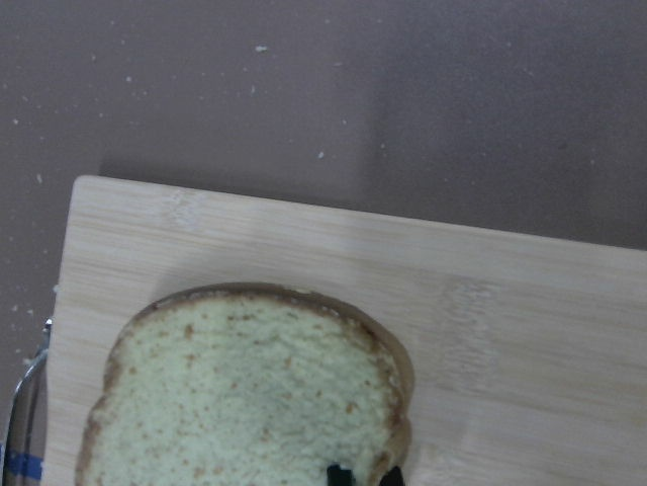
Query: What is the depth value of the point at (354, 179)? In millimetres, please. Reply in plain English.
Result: It's 183 millimetres away.
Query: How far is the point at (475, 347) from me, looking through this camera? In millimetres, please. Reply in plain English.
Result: The depth is 157 millimetres.
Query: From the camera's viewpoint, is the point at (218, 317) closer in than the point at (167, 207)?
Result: Yes.
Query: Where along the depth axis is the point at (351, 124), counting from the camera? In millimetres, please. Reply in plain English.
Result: I'd estimate 184 millimetres.
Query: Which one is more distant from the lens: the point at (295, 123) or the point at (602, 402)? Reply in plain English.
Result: That's the point at (295, 123).
